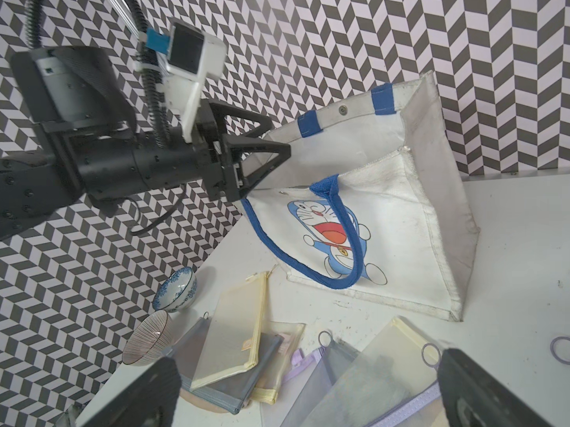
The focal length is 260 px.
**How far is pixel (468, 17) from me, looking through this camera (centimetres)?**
35.9 cm.

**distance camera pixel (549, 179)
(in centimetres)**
39.1 cm.

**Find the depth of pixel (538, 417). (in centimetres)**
6.0 cm.

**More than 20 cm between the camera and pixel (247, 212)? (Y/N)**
Y.

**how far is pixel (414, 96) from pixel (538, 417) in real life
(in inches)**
10.6 in.

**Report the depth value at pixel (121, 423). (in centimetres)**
6.8 cm.

